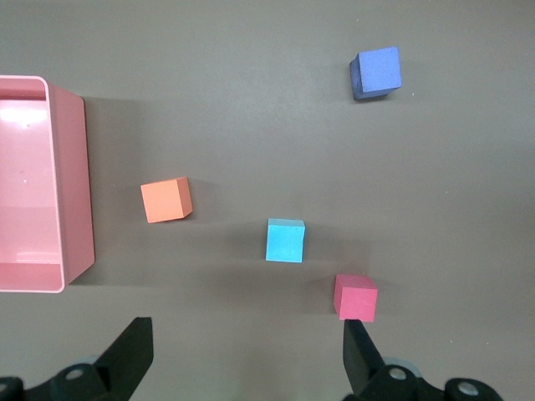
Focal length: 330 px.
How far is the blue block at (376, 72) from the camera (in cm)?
49.2
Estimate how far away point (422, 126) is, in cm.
54.7
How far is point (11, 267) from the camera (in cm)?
58.1
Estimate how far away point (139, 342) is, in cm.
13.4
